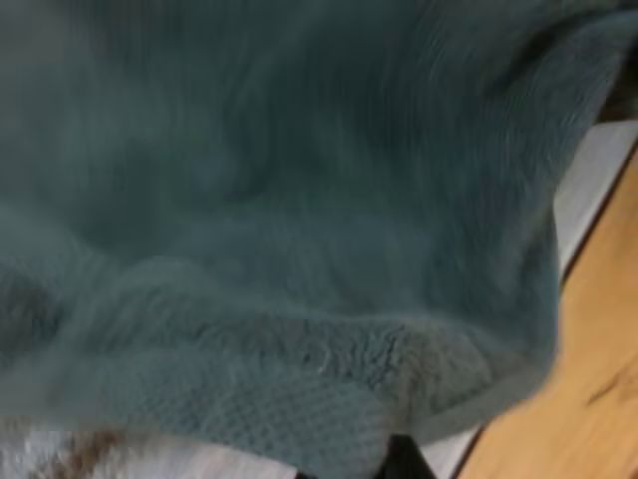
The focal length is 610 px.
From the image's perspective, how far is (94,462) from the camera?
10.24 inches

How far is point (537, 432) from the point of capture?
0.36 meters

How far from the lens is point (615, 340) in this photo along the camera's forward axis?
411 millimetres

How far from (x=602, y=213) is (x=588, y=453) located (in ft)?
0.56

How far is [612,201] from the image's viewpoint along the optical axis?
448 mm

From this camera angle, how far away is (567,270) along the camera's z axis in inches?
16.26

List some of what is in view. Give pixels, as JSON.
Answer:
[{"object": "towel", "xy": [300, 200]}]

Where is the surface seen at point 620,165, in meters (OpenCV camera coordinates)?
(0.218, -0.064, 0.462)

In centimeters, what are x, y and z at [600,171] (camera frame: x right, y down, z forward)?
(19.8, -5.8, 45.0)

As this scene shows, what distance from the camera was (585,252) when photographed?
42.3 centimetres

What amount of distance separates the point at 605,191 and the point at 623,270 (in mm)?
60

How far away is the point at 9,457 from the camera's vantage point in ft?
0.83

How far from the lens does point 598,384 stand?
39.3 cm
